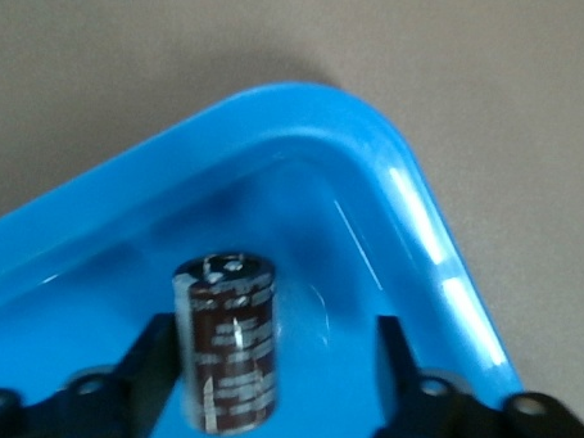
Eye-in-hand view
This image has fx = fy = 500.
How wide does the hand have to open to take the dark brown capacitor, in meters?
0.027
